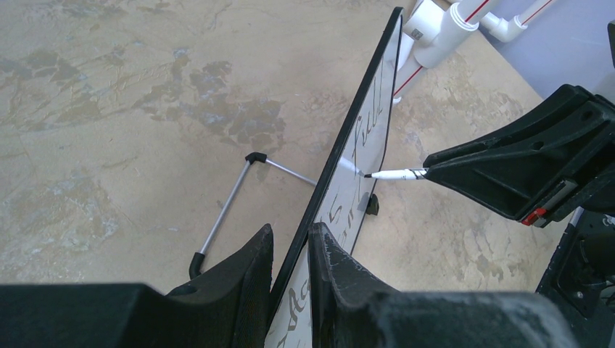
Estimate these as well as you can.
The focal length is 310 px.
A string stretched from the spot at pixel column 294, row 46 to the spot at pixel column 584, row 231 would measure 546 mm.
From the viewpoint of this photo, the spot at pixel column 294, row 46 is 459 mm away.
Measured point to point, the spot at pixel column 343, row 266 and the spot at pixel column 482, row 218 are 443 mm apart.
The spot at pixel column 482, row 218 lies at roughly 459 mm from the camera.
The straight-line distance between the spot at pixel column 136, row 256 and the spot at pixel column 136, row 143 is 121 mm.
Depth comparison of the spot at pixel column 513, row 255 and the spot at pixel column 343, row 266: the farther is the spot at pixel column 513, row 255.
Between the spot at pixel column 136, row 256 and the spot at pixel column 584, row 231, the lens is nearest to the spot at pixel column 136, row 256.
